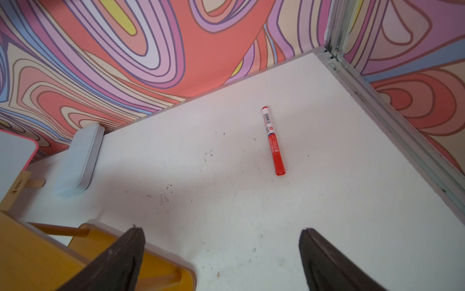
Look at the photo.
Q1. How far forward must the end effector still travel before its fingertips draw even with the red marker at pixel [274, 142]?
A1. 21.8cm.

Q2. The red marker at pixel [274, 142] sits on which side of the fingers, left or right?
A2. Right.

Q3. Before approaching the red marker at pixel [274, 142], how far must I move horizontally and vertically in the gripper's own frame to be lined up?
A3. 9.2cm right, 4.6cm down.

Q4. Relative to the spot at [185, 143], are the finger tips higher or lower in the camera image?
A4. Lower.

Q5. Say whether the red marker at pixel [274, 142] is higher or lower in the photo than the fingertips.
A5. Higher.

